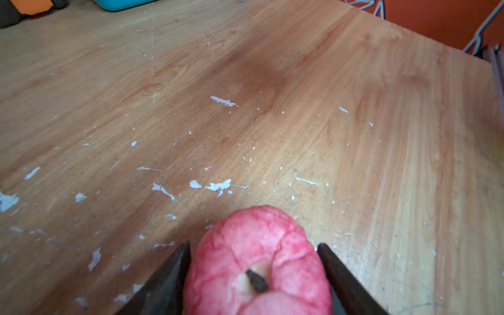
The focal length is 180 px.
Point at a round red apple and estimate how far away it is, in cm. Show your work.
Location: (258, 240)
Edge pixels: (192, 260), (320, 260)
Size in pixels = 320 − 192 = 128 px
True size ≈ 5.0 cm
Distance from the camera = focal length × true size / size in pixels = 180 × 5.0 / 128 = 7.0 cm
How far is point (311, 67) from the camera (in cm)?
24.2
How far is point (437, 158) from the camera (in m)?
0.189
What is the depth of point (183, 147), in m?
0.156
